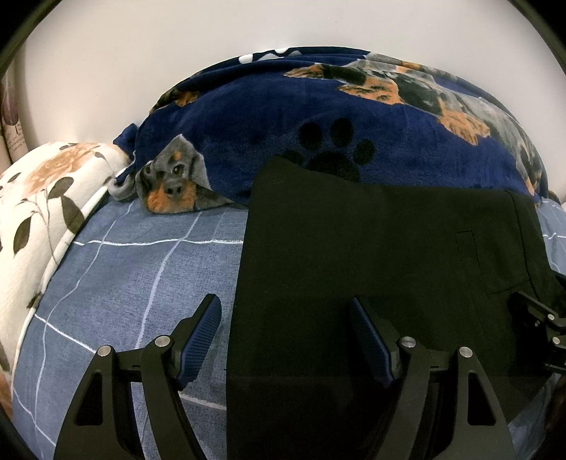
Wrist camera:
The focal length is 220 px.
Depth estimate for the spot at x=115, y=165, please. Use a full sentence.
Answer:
The camera's distance to the spot at x=115, y=165 comes out to 26.8 cm.
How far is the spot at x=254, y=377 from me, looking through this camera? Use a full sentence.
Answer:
The range from the camera to the spot at x=254, y=377 is 8.8 cm.
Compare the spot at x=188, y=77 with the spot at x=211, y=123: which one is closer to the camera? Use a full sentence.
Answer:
The nearer to the camera, of the spot at x=188, y=77 and the spot at x=211, y=123, is the spot at x=211, y=123.
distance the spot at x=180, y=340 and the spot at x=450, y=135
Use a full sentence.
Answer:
The straight-line distance between the spot at x=180, y=340 and the spot at x=450, y=135 is 25.2 cm.
